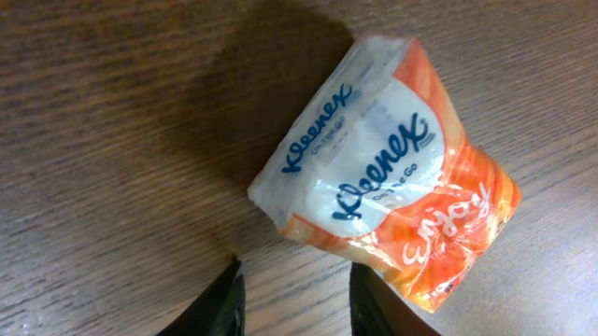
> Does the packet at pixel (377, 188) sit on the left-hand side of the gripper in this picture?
No
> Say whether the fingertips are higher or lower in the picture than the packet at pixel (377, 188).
Lower
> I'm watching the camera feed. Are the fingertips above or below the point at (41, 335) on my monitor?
Above
